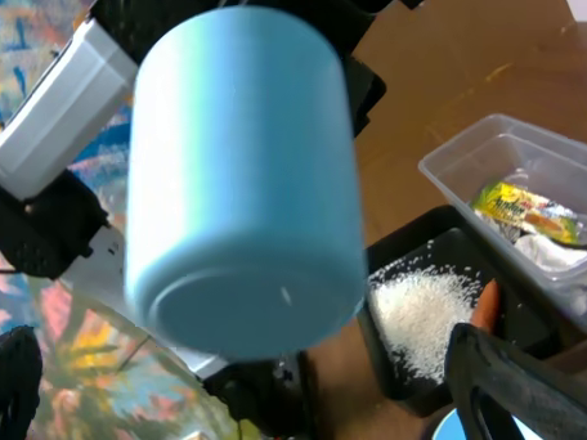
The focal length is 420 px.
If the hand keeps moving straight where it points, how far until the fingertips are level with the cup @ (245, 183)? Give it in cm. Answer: 1.1 cm
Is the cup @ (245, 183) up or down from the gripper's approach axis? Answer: up
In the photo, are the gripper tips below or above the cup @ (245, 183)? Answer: below
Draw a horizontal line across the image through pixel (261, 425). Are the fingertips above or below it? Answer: above
